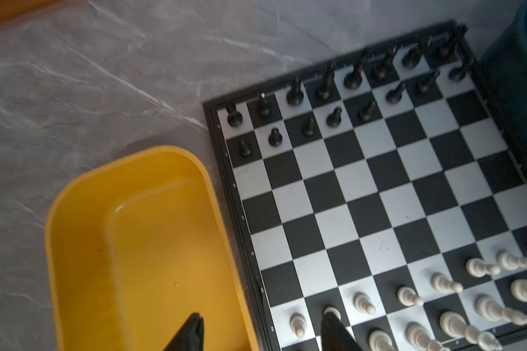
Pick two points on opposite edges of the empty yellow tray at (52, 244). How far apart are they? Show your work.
Actual size ≈ 16.8 cm
Edges: (51, 296), (237, 270)
Size in pixels = sqrt((237 - 51)^2 + (296 - 270)^2) = 188 px
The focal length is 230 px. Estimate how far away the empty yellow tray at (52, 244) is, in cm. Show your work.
Distance from the camera = focal length * actual size / size in pixels = 230 * 16.8 / 188 = 20.6 cm
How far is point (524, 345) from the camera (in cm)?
22.2
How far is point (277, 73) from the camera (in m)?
0.297
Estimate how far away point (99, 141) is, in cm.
29.9
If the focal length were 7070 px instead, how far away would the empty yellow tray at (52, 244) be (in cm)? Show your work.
Distance from the camera = focal length * actual size / size in pixels = 7070 * 16.8 / 188 = 631.8 cm
